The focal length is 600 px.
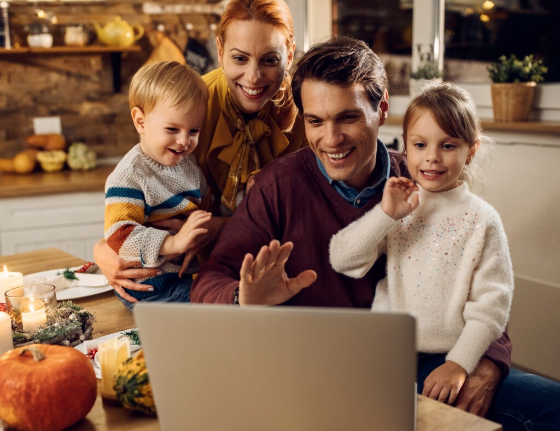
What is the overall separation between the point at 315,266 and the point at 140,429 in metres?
0.69

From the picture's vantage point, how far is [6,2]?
11.6 feet

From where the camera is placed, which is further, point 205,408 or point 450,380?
point 450,380

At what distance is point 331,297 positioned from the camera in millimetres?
1552

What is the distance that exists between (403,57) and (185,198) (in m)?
2.20

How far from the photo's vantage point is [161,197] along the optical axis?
1663mm

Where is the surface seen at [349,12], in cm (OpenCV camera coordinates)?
(43, -127, 379)

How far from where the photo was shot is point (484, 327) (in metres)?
1.33

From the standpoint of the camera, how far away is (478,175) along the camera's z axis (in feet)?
5.14

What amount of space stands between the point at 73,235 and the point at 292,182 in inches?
83.5

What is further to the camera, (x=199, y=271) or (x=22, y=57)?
(x=22, y=57)

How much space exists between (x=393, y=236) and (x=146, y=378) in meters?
0.74

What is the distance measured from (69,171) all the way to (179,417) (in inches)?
123

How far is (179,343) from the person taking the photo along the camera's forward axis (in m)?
0.84

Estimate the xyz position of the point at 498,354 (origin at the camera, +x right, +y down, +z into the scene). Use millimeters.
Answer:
(496, 315, 1373)

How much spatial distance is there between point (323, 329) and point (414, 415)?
208 millimetres

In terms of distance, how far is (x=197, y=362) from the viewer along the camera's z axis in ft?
2.77

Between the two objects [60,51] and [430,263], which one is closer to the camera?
[430,263]

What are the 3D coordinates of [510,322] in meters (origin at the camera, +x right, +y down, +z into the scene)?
(1.06, 0.49, 2.78)

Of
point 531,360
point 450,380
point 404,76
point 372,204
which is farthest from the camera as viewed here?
point 404,76

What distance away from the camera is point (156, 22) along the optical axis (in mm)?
3988

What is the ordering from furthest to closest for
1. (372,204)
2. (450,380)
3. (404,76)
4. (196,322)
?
1. (404,76)
2. (372,204)
3. (450,380)
4. (196,322)

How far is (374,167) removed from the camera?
64.9 inches
